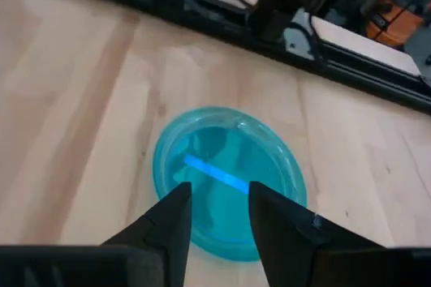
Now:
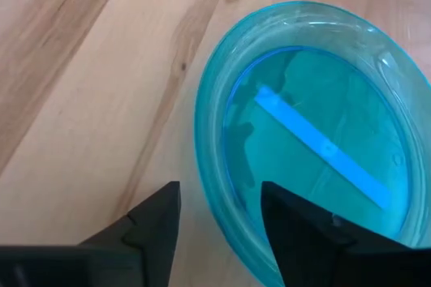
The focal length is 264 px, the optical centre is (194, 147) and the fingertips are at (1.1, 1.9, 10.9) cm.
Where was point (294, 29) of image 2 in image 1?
[198, 120]
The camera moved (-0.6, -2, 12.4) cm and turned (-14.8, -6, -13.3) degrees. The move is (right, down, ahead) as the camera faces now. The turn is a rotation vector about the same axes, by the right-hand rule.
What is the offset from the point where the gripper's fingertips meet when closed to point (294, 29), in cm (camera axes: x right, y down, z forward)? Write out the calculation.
In image 1: (198, 120)
Lens distortion: small
Without the rotation = (198, 120) rotated by (14.8, 6, 13.3) degrees = (242, 53)
Disparity in x = 242 - 294 = -52 px
Pixels from centre = 242 - 194 = 48 px
Depth = (focal length * move right - pixels from centre * move ahead) / disparity = (264 * (-0.6) - 48 * 12.4) / (-52) = (-158.4 - 595.2) / (-52) = -753.6 / (-52) = 14.5 cm
Right of the camera = (x - centre x) * depth / focal length = (294 - 194) * 14.5 / 264 = 5.5 cm
Down from the camera = (y - centre y) * depth / focal length = (29 - 147) * 14.5 / 264 = -6.5 cm
From the fingertips = (right, down, depth) - fingertips = (5.5, -6.5, 14.5) - (1.1, 1.9, 10.9) = (4.4, -8.4, 3.6) cm
If I closed now, would that point be between the fingertips? no
